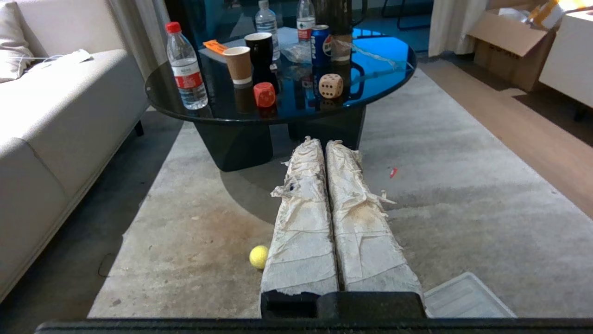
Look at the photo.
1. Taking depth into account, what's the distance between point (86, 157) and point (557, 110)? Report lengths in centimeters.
208.1 centimeters.
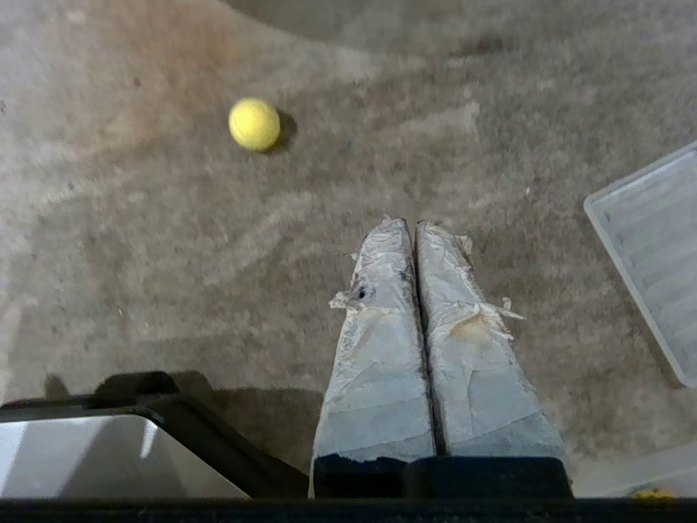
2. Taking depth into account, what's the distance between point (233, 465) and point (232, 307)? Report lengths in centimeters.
26.8 centimeters.
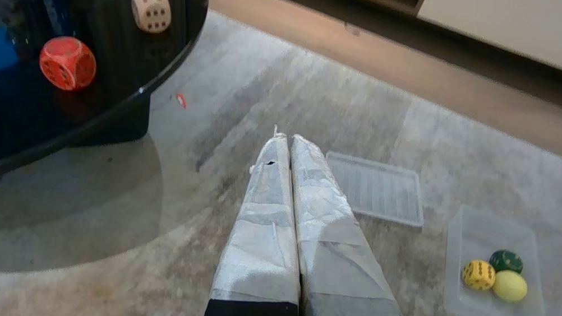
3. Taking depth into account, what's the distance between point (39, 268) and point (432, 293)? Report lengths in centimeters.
86.1 centimeters.
